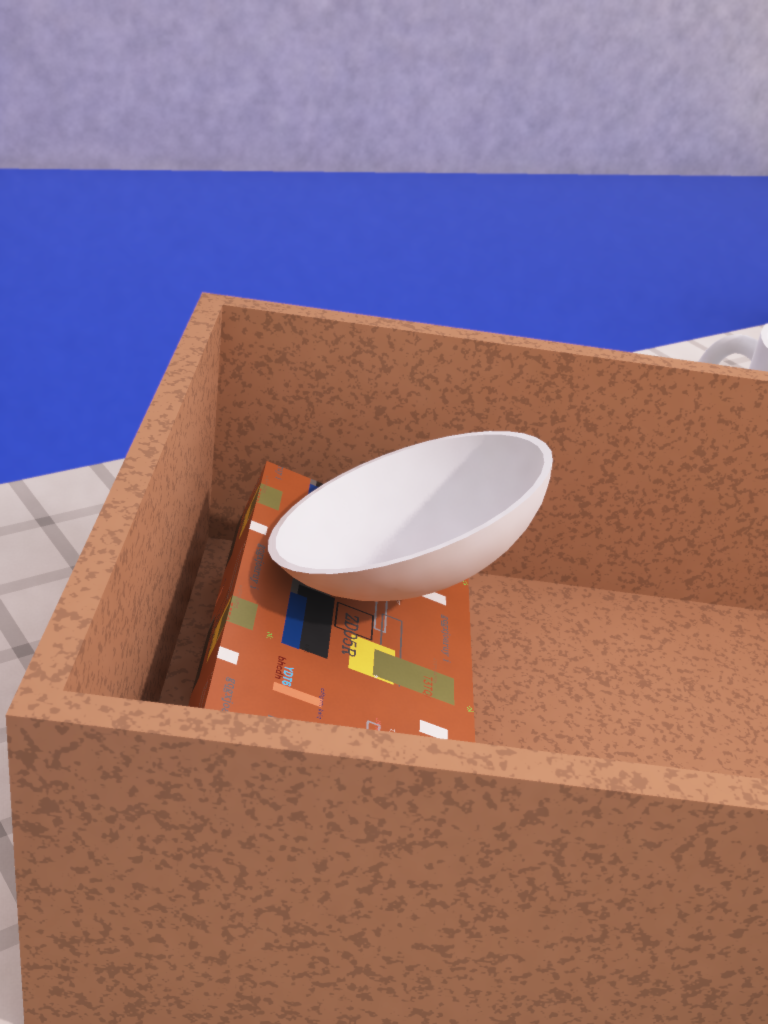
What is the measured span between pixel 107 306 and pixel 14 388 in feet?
1.458

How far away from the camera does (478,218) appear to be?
3.452 metres

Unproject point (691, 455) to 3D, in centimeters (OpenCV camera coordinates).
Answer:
(13.5, -2.5, 50.0)

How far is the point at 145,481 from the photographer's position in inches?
13.76

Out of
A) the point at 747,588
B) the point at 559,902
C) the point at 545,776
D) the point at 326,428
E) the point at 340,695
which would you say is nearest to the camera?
the point at 545,776

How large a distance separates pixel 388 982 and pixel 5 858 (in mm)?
141

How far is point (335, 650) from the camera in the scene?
0.398 metres

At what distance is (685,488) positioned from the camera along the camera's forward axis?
0.509 meters

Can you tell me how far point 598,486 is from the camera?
51.0 centimetres

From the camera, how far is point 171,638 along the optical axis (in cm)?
45.0

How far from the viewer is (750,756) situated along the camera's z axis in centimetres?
45.6

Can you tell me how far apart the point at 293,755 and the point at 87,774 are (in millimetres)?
50

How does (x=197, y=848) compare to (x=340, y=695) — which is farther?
(x=340, y=695)

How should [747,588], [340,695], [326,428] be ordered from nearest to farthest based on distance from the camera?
[340,695], [326,428], [747,588]

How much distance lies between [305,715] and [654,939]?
0.128m

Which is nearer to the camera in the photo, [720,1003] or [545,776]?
[545,776]

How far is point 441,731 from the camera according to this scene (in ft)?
1.273

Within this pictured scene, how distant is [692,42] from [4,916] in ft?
13.601

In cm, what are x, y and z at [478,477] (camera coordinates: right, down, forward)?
(3.7, -1.4, 45.0)

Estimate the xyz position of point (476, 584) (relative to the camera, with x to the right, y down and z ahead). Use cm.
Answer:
(4.3, 3.4, 53.0)

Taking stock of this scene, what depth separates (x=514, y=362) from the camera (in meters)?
0.480

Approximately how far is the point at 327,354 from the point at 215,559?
0.110 m

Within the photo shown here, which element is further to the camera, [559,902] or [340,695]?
[340,695]
